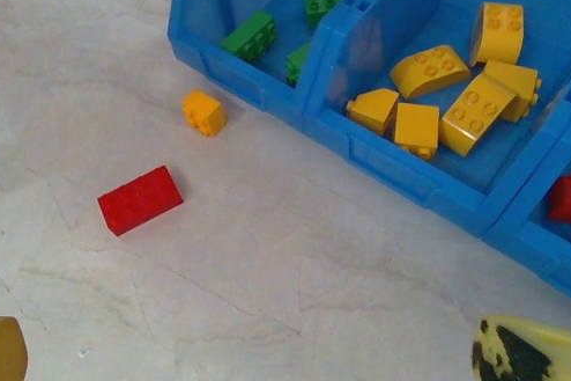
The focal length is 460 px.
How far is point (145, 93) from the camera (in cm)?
45.4
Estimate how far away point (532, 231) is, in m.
0.282
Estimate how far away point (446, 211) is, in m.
0.317
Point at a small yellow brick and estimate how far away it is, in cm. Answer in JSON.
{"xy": [204, 110], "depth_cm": 39.4}
